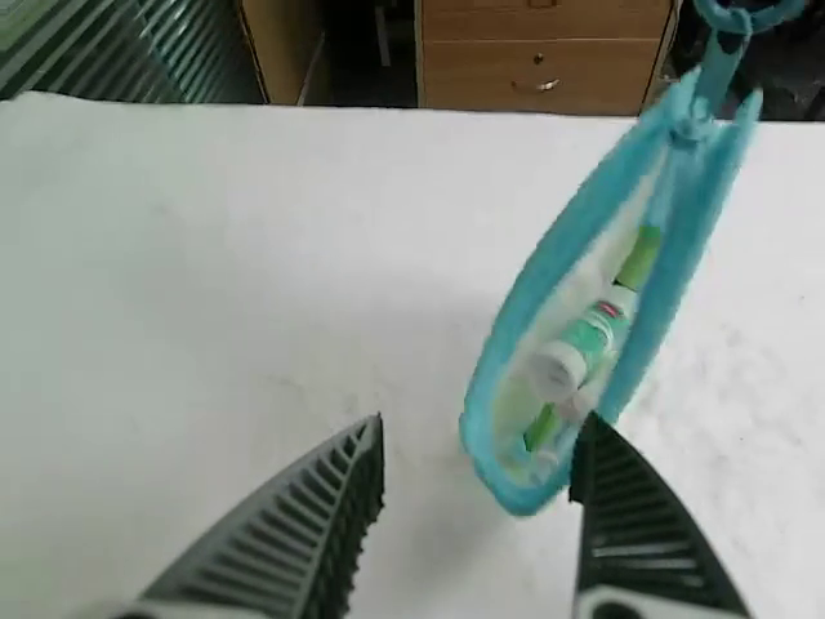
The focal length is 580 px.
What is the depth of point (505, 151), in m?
0.505
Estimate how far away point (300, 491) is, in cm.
10.5
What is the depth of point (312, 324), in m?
0.400
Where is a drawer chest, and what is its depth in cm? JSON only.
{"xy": [562, 57], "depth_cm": 129.4}
